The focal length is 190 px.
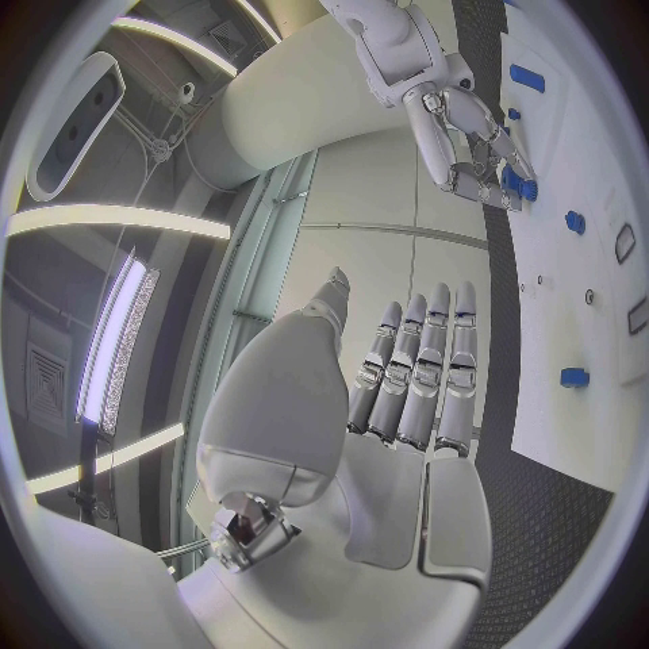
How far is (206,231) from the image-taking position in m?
1.010

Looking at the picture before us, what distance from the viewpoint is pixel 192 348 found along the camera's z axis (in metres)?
1.365

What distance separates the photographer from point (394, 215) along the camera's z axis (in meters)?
0.954

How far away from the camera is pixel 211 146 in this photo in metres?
0.920

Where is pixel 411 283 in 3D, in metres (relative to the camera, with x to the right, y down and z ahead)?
(0.434, -0.188, 0.870)

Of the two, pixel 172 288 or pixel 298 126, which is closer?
pixel 298 126

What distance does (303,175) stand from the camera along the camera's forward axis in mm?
1975

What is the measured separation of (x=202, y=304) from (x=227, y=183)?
91.9 centimetres

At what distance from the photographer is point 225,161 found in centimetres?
106.8

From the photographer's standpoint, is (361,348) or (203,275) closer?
(361,348)

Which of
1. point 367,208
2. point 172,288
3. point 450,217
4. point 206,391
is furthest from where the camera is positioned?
point 206,391

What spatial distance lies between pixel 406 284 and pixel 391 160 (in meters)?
0.762

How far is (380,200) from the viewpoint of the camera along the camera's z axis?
39.53 inches

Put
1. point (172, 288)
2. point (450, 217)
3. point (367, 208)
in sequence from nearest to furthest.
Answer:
point (450, 217), point (367, 208), point (172, 288)

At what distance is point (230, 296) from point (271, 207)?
1.004m

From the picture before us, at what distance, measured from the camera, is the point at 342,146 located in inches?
47.55

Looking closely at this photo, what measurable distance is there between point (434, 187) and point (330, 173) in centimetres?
76.8

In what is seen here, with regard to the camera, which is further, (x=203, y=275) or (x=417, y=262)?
(x=203, y=275)

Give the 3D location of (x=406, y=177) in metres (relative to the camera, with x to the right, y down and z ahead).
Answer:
(0.501, -0.772, 0.946)

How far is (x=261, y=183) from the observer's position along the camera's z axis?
63.65 inches

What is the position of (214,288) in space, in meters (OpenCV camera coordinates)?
(-1.017, -0.286, 1.427)

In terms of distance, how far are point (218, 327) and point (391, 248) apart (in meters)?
1.693

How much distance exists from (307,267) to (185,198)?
1205mm
